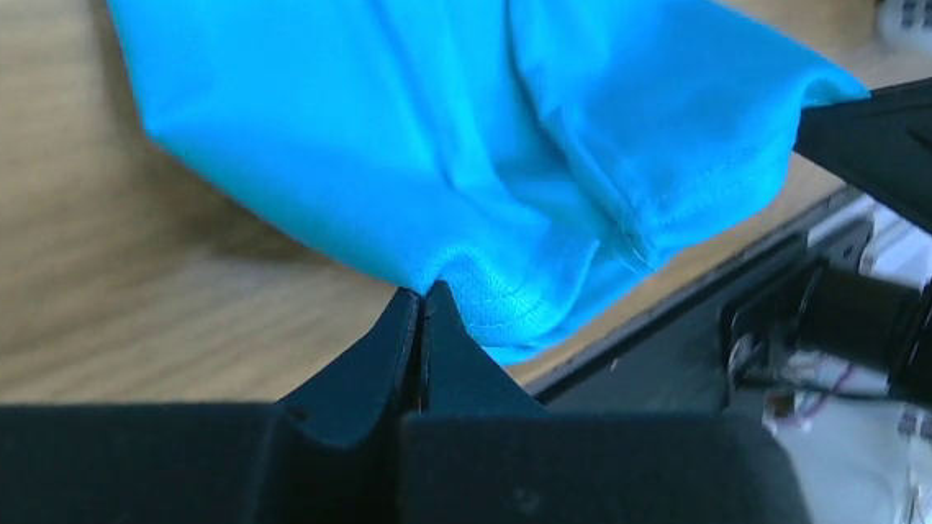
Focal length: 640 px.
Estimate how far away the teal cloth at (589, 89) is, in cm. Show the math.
Physical span: about 21.8 cm
Opposite edges: (133, 89), (862, 89)
Span in pixels = 862 - 133 = 729 px
Depth = focal length * physical span / span in pixels = 640 * 21.8 / 729 = 19.1 cm
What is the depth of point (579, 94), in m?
0.23
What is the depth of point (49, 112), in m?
0.15
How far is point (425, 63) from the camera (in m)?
0.20
